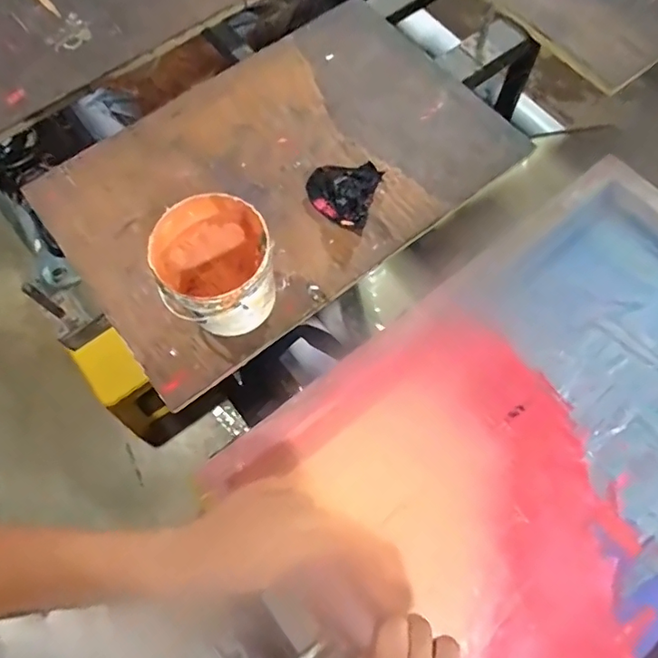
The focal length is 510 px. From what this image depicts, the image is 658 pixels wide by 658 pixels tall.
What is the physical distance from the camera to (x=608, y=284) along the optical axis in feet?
2.111

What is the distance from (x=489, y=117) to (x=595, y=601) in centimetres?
62.4

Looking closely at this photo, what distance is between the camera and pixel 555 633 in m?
0.495

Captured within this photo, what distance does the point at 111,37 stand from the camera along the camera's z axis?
84.2cm

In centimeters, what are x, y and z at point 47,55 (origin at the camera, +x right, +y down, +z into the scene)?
(-44.5, -43.2, 81.4)

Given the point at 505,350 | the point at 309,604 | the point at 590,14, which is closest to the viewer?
the point at 309,604

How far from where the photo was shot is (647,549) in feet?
1.737

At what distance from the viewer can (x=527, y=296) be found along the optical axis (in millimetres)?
633

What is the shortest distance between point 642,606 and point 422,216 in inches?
19.49

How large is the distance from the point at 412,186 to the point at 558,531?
45.6cm

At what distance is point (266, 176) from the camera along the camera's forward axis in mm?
716

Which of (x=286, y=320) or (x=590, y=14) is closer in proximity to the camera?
(x=286, y=320)

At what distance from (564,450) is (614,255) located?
26.6 centimetres

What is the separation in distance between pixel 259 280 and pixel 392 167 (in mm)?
300

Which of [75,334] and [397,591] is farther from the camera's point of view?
[75,334]

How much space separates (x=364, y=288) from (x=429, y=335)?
606mm

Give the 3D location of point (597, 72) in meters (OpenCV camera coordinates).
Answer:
(0.415, -0.396, 0.796)

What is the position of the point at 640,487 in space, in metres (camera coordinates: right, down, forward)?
(0.334, 0.170, 0.553)

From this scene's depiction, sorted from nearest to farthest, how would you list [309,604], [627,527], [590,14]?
[309,604] → [627,527] → [590,14]

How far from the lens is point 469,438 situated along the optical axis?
1.891ft

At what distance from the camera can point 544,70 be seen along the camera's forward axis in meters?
2.009

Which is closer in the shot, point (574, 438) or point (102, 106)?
point (574, 438)

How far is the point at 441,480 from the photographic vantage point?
559 millimetres
